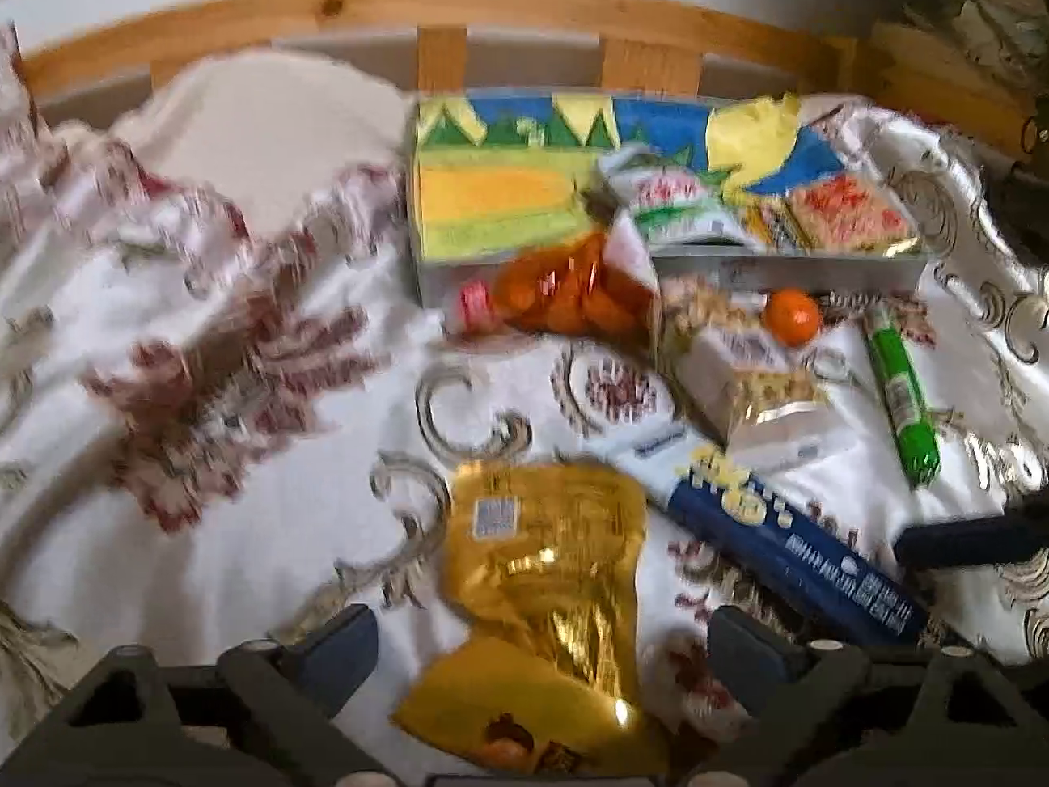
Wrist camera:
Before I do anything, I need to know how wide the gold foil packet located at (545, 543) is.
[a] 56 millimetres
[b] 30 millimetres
a
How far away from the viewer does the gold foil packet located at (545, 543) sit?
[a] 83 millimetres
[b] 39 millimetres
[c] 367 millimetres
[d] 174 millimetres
d
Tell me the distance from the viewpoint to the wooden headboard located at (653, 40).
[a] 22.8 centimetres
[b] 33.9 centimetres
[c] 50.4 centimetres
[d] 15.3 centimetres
c
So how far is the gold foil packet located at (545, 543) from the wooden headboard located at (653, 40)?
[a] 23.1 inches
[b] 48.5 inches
a
